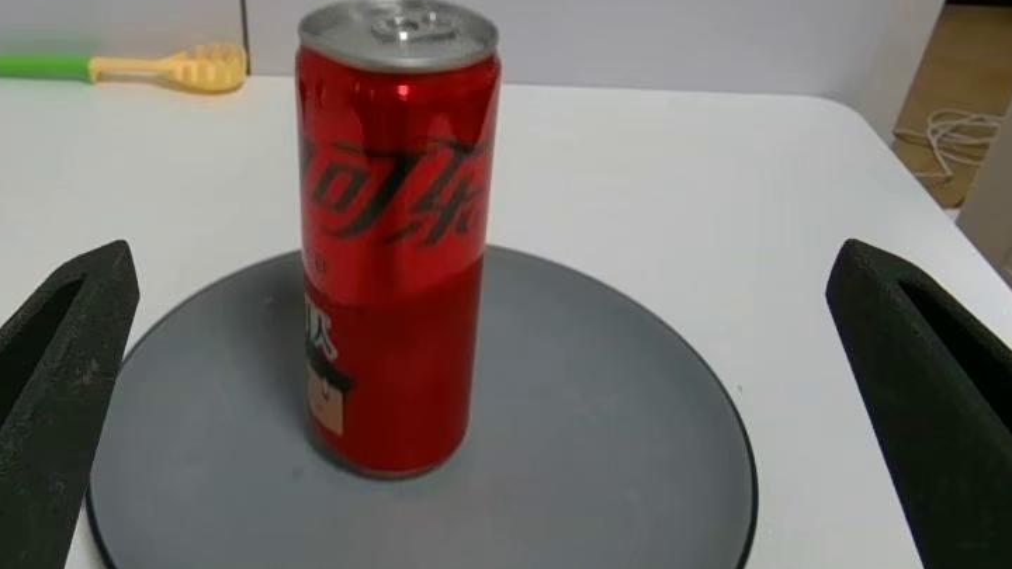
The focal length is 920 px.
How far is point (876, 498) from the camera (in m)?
0.324
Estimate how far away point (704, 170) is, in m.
0.520
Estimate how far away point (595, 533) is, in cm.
29.5
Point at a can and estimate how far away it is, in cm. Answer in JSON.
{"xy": [397, 69], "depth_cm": 22.3}
